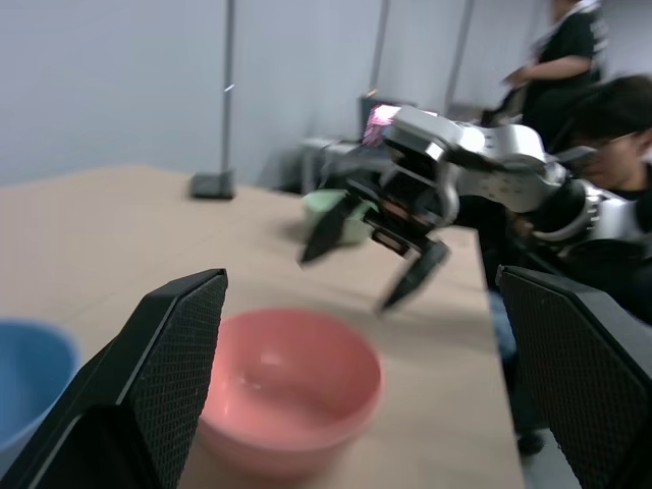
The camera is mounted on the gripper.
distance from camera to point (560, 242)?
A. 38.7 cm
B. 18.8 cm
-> A.
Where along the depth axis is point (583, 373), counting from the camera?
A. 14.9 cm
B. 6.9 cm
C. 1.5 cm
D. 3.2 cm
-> B.
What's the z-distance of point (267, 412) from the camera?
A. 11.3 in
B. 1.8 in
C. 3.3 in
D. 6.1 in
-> A.
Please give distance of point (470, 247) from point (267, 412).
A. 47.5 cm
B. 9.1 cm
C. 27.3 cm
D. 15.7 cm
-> A.
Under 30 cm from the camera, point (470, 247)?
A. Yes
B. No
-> B.
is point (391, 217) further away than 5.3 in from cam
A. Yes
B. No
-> A.
